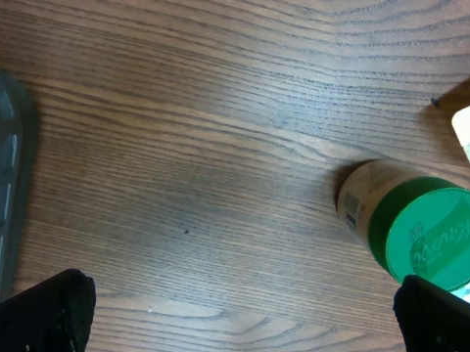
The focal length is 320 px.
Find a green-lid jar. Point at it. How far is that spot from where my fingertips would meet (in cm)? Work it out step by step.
Where the fingertips would meet: at (238, 289), depth: about 9.5 cm
Green-lid jar: at (422, 221), depth: about 17.5 cm
Ahead = object depth - fingertip depth = 17.5 - 9.5 = 8.0 cm
Right of the fingertips: about 10.1 cm
Down from the fingertips: about -0.9 cm
Straight-line distance = sqrt(ahead^2 + right^2 + down^2) = sqrt(8.0^2 + 10.1^2 + (-0.9)^2) = 12.9 cm
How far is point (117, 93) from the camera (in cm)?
23.2
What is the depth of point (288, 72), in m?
0.234
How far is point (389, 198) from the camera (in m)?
0.187
